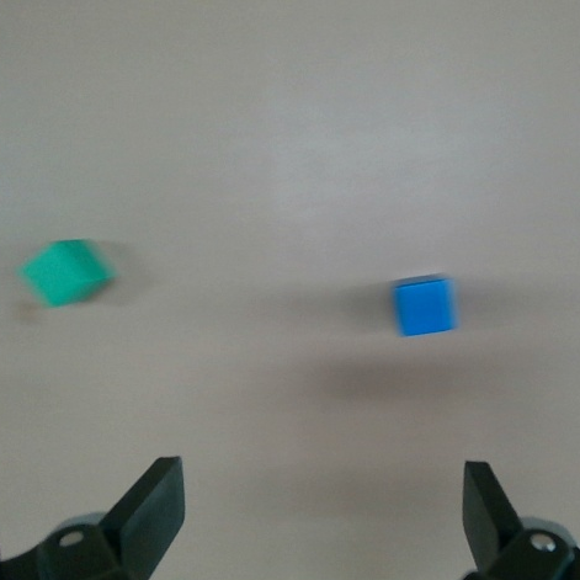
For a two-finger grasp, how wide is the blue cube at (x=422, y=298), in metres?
0.054 m.
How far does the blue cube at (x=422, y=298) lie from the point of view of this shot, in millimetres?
450 mm.
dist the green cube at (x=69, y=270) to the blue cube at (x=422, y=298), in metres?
0.340 m.
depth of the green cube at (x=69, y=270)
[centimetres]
45.6 cm.
